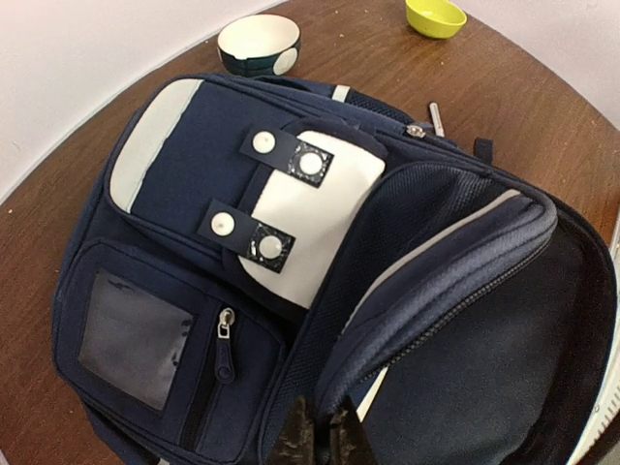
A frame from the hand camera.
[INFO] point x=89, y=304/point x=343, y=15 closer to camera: point x=89, y=304
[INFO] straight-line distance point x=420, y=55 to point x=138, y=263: 20 in
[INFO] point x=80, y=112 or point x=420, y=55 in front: point x=80, y=112
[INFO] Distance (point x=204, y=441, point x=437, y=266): 7 in
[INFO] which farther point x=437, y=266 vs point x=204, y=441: point x=204, y=441
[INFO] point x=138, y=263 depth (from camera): 8 in
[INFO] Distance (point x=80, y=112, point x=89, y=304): 15 in
